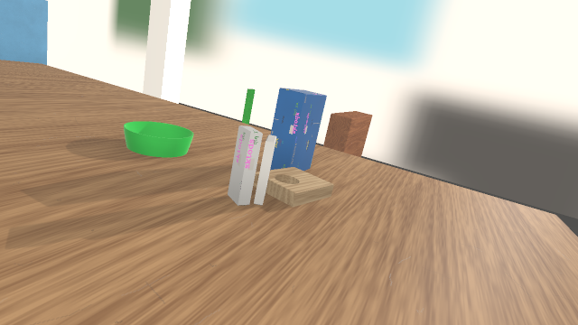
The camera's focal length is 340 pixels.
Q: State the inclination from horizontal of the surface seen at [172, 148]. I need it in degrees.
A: 78
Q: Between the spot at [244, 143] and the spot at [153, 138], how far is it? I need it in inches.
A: 4.9
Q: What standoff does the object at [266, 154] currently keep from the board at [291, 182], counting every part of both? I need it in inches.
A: 0.2
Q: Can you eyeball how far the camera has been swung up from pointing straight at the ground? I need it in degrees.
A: 75
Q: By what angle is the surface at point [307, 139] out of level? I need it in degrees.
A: 90
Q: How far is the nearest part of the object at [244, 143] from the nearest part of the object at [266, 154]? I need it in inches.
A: 0.2
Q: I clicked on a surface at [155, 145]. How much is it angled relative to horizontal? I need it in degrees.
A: 78
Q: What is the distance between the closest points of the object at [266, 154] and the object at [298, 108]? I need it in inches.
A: 2.5
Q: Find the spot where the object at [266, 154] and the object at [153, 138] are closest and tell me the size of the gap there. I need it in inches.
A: 4.2
